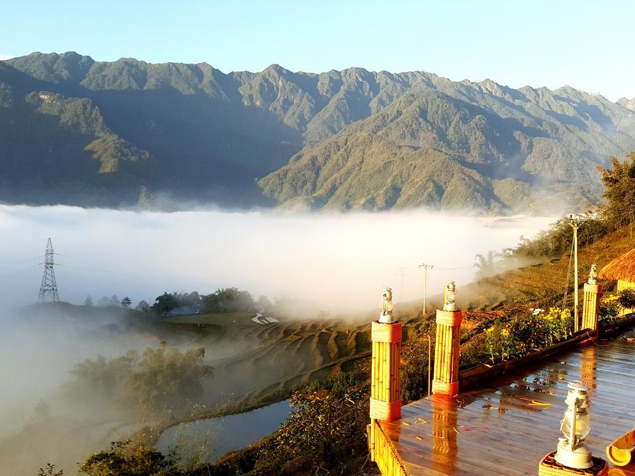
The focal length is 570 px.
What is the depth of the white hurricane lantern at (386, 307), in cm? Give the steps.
Opposite edges: (389, 287), (385, 323)
Real span ≈ 38.8 cm
Apparent span = √((389 − 385)² + (323 − 287)²) = 36 px
Distance from the camera = focal length × real span / apparent span = 570 × 38.8 / 36 = 614.3 cm
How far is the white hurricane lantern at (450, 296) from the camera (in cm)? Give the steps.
Opposite edges: (449, 280), (450, 311)
Real span ≈ 36.5 cm
Apparent span = √((450 − 449)² + (311 − 280)²) = 31 px
Distance from the camera = focal length × real span / apparent span = 570 × 36.5 / 31 = 671.1 cm
